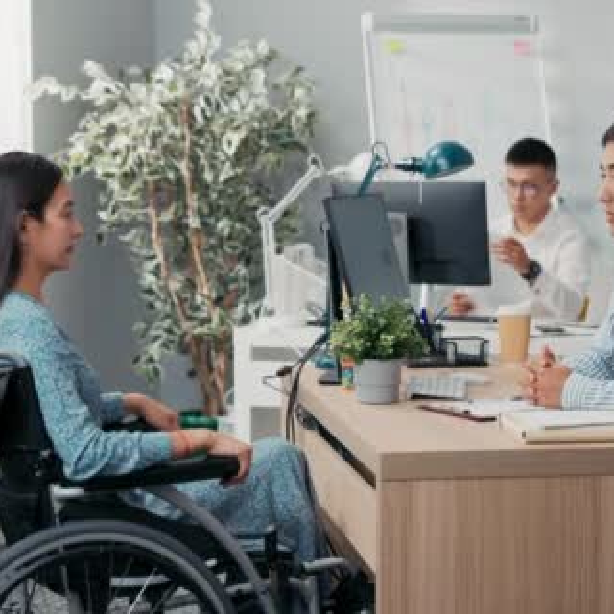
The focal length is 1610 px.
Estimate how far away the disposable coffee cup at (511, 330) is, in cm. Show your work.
Edge pixels: (513, 304), (516, 363)
Actual size ≈ 13.4 cm
Size in pixels = √((516 − 513)² + (363 − 304)²) = 59 px
Distance = focal length × actual size / size in pixels = 1610 × 13.4 / 59 = 365.7 cm
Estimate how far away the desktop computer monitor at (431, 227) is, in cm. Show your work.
Edge pixels: (329, 227), (489, 227)
Actual size ≈ 39.0 cm
Size in pixels = 489 − 329 = 160 px
Distance = focal length × actual size / size in pixels = 1610 × 39.0 / 160 = 392.4 cm
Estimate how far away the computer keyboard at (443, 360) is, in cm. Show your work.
Edge pixels: (407, 361), (487, 361)
Actual size ≈ 17.7 cm
Size in pixels = 487 − 407 = 80 px
Distance = focal length × actual size / size in pixels = 1610 × 17.7 / 80 = 356.2 cm
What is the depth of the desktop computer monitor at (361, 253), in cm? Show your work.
Edge pixels: (352, 194), (377, 299)
Actual size ≈ 23.5 cm
Size in pixels = √((377 − 352)² + (299 − 194)²) = 108 px
Distance = focal length × actual size / size in pixels = 1610 × 23.5 / 108 = 350.3 cm
